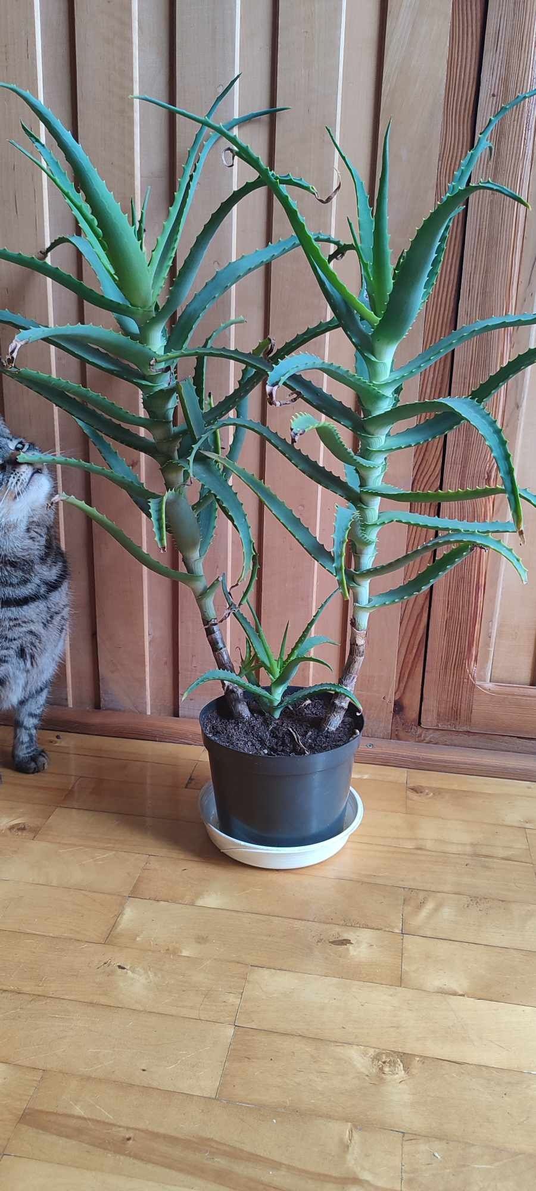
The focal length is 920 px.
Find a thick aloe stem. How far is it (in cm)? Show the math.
Pixel: (361, 560)
Endpoints: (336, 727), (382, 363)
Size in the image = sqrt((382 - 336)^2 + (727 - 363)^2) = 367 px
Real size: about 41.7 cm
Distance from the camera = focal length * real size / size in the image = 920 * 41.7 / 367 = 104.5 cm
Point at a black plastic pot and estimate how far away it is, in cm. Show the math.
Pixel: (280, 791)
Endpoints: (212, 782), (346, 798)
Size in the image = sqrt((346 - 212)^2 + (798 - 782)^2) = 135 px
Real size: about 16.2 cm
Distance from the camera = focal length * real size / size in the image = 920 * 16.2 / 135 = 110.4 cm
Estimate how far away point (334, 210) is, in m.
1.19
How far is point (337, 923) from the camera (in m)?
1.04
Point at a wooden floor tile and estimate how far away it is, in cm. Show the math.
Pixel: (259, 939)
Endpoints: (119, 920), (398, 959)
Size in the image = sqrt((398 - 119)^2 + (959 - 920)^2) = 282 px
Real size: about 31.0 cm
Distance from the camera = focal length * real size / size in the image = 920 * 31.0 / 282 = 101.1 cm
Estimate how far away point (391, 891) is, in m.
1.09
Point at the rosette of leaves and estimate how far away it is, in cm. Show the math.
Pixel: (275, 663)
Endpoints: (208, 670), (356, 699)
Size in the image = sqrt((356 - 208)^2 + (699 - 670)^2) = 151 px
Real size: about 18.4 cm
Distance from the camera = focal length * real size / size in the image = 920 * 18.4 / 151 = 112.1 cm
